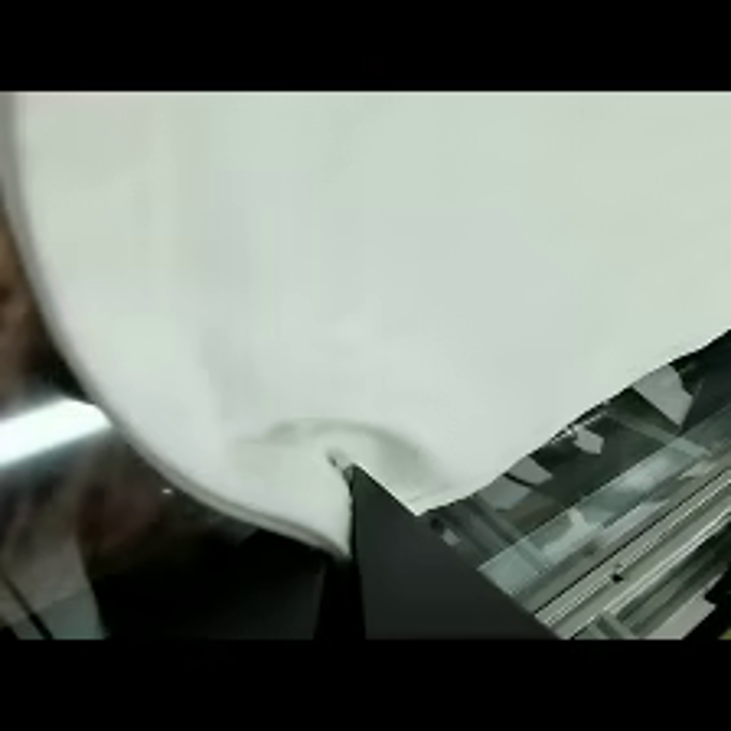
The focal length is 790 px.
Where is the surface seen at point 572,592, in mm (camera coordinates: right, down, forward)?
(123, 114, 414)

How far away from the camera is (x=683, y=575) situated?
584mm

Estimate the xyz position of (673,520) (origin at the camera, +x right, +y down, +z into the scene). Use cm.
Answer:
(19.7, 8.4, 46.3)

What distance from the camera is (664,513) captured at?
0.460 metres

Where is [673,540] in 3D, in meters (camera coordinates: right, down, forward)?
(0.194, 0.095, 0.456)

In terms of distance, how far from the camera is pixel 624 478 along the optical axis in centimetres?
35.4

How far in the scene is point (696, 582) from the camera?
0.595m

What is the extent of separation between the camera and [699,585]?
0.595 meters

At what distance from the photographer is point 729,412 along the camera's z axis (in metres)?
0.390

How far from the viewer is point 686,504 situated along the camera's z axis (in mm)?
472

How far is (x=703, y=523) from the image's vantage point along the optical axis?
0.469 m

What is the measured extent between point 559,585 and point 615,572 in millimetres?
44

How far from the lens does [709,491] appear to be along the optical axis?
19.07 inches

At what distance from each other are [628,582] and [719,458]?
10.7cm
